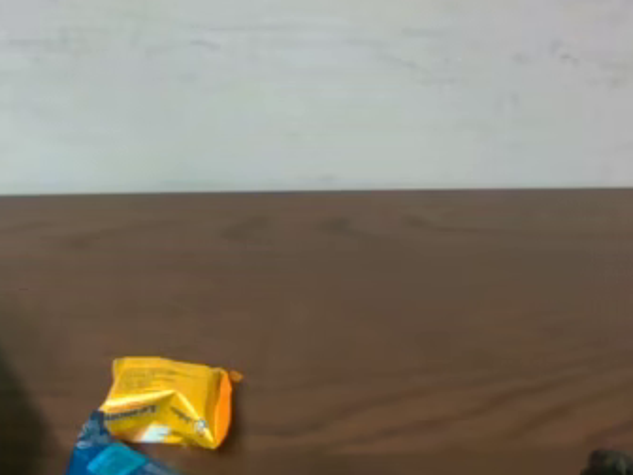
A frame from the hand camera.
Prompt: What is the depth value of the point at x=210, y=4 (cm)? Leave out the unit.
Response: 53.9

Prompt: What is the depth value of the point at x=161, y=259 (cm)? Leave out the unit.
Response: 48.8

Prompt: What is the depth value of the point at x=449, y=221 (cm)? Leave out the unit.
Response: 57.3

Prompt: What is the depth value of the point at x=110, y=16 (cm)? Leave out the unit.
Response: 53.3

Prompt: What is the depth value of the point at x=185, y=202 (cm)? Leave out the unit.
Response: 58.3

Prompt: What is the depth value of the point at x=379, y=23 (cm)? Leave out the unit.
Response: 56.1

